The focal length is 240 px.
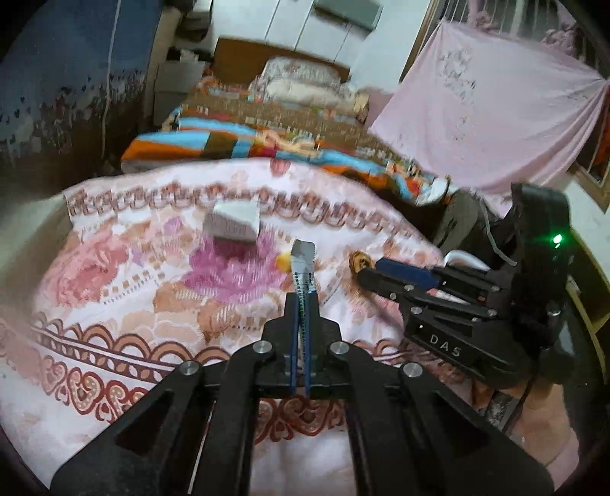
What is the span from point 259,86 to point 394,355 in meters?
2.092

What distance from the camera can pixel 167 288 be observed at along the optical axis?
13.1 centimetres

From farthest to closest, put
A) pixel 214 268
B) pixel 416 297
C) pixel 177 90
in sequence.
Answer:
pixel 177 90 → pixel 214 268 → pixel 416 297

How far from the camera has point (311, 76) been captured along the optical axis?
5.381 feet

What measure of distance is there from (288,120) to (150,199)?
3.728 feet

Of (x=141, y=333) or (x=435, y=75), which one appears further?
(x=435, y=75)

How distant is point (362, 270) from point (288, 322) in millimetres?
103

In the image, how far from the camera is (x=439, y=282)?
16.0 centimetres

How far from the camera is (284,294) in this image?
157 mm

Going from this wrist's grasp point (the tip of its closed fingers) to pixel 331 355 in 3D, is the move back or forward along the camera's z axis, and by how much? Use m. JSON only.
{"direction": "back", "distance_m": 0.059}

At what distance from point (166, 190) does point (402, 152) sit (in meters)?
1.620

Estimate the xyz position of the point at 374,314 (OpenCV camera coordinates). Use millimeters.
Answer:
(57, 56, 171)

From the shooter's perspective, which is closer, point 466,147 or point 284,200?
point 284,200

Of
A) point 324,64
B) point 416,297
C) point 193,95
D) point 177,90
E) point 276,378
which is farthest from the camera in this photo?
point 324,64

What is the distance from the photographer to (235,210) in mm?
186

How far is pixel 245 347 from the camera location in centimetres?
7.5

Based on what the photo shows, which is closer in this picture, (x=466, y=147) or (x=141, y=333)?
(x=141, y=333)

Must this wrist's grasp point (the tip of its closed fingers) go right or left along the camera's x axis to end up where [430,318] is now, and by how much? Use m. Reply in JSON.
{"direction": "right", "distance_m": 0.072}

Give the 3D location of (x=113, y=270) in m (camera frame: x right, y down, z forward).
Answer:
(-0.135, 0.019, 0.128)

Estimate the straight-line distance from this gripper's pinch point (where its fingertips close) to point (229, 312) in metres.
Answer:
0.043

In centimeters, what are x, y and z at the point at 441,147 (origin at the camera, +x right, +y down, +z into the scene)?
(87.5, -59.8, 118.0)

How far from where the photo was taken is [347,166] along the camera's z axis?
683 mm

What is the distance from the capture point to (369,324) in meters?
0.162

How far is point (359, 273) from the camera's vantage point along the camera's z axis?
0.601 feet

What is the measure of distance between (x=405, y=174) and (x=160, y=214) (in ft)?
3.304

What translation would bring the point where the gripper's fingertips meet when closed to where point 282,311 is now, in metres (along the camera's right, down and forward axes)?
(-0.012, 0.009, 0.017)

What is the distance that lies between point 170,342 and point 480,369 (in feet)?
0.533
